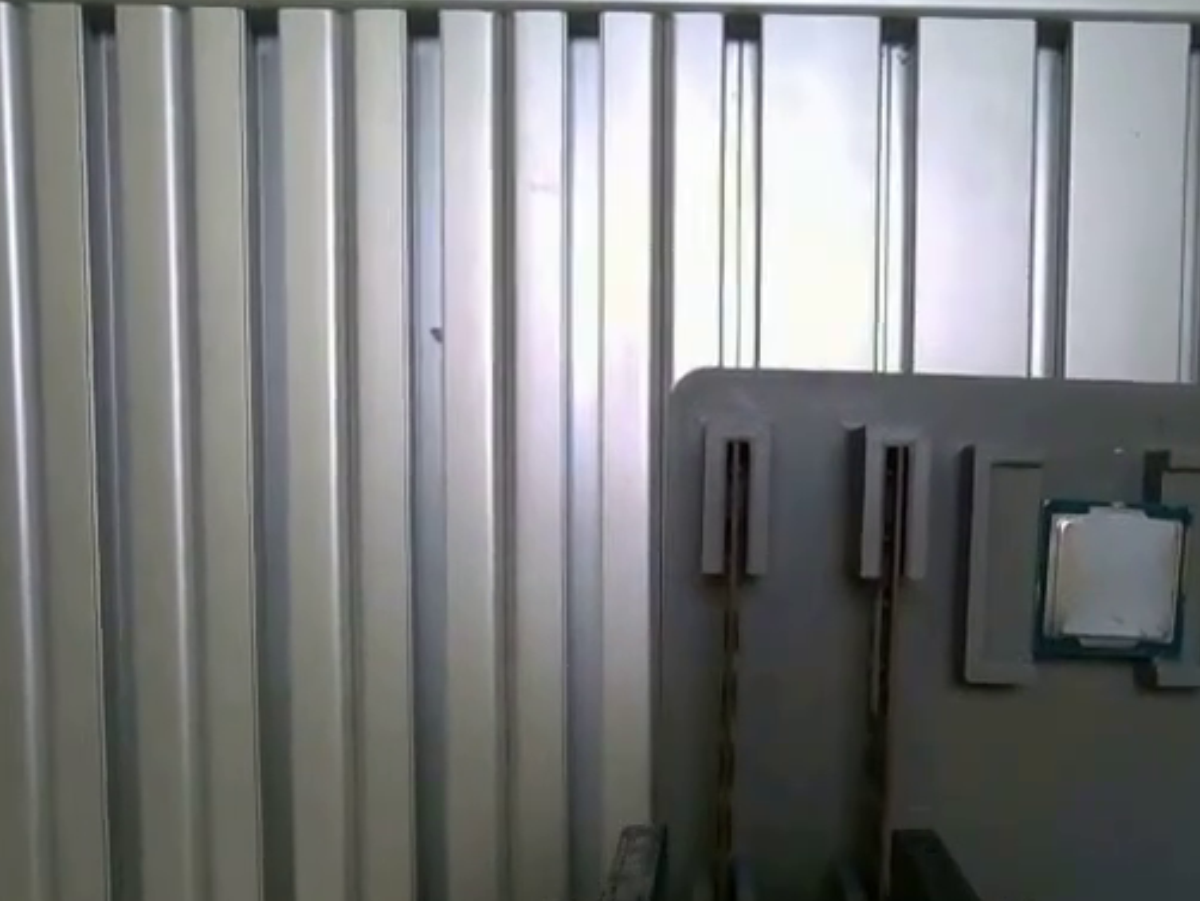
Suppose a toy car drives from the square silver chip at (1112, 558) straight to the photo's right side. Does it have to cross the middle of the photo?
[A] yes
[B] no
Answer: [B]
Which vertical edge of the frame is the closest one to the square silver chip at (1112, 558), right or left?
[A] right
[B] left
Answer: [A]
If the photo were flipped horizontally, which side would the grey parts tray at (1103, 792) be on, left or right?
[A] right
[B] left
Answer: [B]
